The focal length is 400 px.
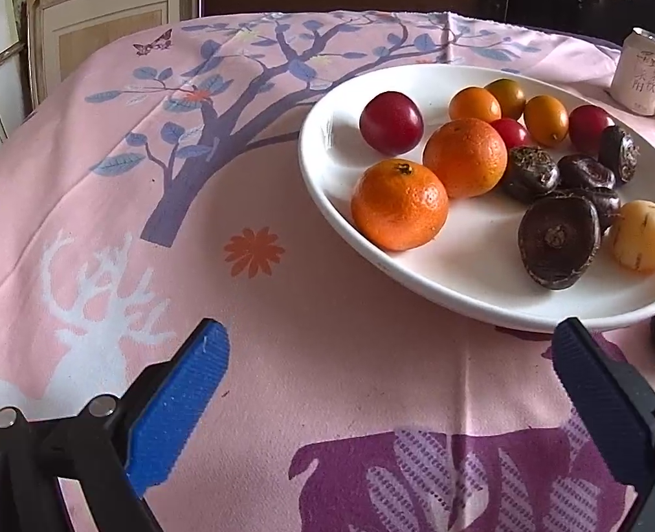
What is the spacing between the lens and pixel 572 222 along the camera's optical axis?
15.3 cm

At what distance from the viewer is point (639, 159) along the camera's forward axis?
21.9 cm

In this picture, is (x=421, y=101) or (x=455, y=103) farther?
(x=421, y=101)

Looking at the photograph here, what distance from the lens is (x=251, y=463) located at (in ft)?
0.45

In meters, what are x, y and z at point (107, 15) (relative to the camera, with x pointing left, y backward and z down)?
(0.684, -0.864, -0.684)

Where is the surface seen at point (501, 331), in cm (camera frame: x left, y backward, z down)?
(-7.9, -16.9, 3.2)

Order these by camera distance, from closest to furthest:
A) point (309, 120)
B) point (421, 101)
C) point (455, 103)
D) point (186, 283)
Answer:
1. point (186, 283)
2. point (309, 120)
3. point (455, 103)
4. point (421, 101)

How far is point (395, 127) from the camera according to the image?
0.22 meters

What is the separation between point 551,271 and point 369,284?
3.37 inches

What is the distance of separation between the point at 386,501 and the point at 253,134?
244 millimetres

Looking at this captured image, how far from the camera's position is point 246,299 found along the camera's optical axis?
188mm

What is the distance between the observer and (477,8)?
0.89 meters

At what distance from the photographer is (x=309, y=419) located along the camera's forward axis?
0.15m

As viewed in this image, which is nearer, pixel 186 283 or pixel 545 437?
pixel 545 437

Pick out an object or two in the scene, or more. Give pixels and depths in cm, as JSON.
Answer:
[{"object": "pink patterned tablecloth", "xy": [70, 148], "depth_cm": 26.6}, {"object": "white oval plate", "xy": [329, 148], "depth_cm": 22.8}]

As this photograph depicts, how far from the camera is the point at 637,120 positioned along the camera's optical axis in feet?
0.99

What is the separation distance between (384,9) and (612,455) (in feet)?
3.75

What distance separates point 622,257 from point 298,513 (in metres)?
0.20
